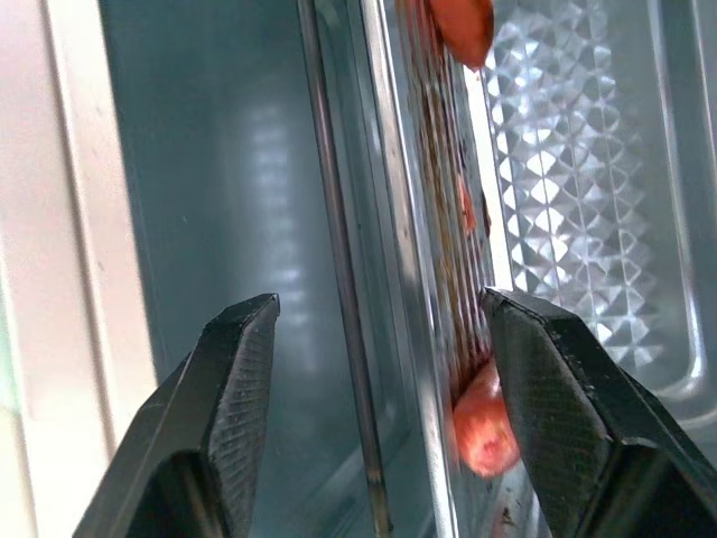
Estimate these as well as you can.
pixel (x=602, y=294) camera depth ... 9.5 inches
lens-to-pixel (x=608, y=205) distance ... 9.3 inches
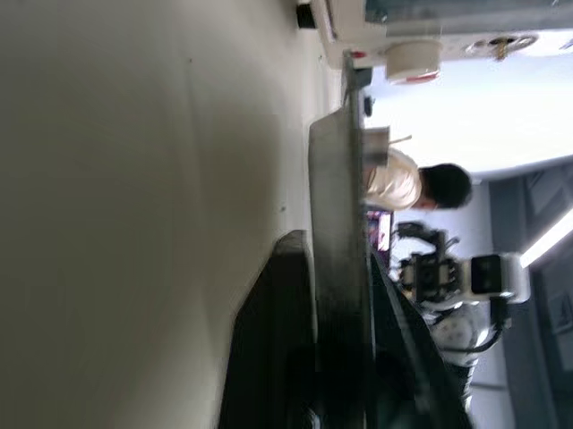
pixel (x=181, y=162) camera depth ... 3.6 inches
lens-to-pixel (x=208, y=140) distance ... 4.1 inches
